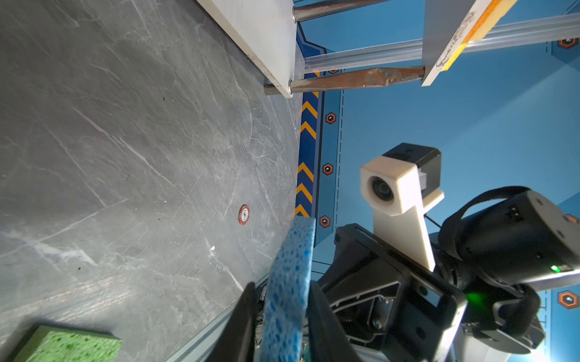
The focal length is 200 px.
Query: What's farther from the viewpoint: the surface at (483,233) or the surface at (206,277)? Return JSON.
Result: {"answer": "surface at (206,277)"}
Query: Estimate how far from the lens the surface at (361,40) is. Measure in millimetres. Return JSON.
Result: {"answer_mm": 737}
Query: How far off is the surface at (57,50) from whoever took this picture in millimetres? Return JSON.
Result: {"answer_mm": 164}
Query: what depth is the surface at (120,129) at
Measure in millimetres. Return JSON.
Result: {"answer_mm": 209}
Query: How much is the distance from the surface at (57,50) to the surface at (137,301) in millimetres? Return JSON.
Result: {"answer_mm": 242}
